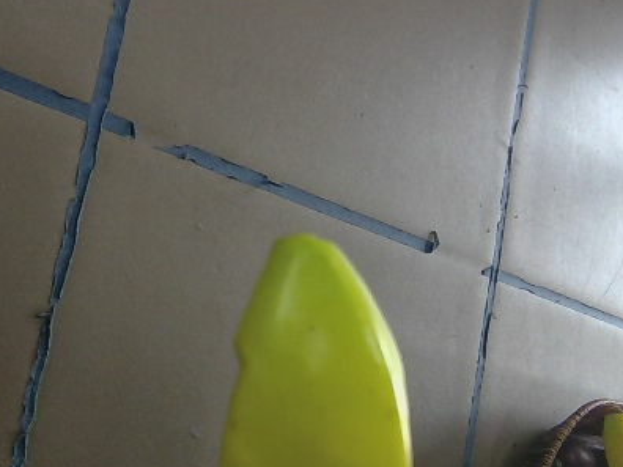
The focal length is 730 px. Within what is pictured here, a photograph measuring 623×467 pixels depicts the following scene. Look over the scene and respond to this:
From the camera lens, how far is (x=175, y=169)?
43.0 centimetres

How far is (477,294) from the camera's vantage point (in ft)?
2.100

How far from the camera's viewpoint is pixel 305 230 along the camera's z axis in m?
0.504

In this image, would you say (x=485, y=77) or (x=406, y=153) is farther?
(x=485, y=77)

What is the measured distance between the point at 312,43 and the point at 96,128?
7.08 inches

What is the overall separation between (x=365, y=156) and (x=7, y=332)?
28.9cm

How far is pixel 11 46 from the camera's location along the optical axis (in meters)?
0.363

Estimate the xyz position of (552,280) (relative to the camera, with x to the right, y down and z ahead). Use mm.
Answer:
(232, 46, 727)

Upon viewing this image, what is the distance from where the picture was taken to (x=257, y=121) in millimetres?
474

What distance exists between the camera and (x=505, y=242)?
0.672 m

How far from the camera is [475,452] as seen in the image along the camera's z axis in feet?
2.082

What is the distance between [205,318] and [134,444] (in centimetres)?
8.5

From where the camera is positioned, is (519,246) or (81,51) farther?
(519,246)

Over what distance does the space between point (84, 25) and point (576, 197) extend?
1.774ft

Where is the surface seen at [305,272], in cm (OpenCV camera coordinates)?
(-0.2, 1.3, 23.6)

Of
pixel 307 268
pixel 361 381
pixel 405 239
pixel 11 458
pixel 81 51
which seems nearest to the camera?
pixel 361 381

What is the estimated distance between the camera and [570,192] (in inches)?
29.65

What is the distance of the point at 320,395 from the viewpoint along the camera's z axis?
21.0 centimetres

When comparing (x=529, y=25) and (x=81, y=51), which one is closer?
(x=81, y=51)

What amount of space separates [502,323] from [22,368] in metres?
0.439

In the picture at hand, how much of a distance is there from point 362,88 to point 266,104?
9.4cm

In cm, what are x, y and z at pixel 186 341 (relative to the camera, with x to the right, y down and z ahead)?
(-7.5, 6.5, 43.3)

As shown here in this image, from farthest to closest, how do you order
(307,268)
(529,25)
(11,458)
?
(529,25) → (11,458) → (307,268)
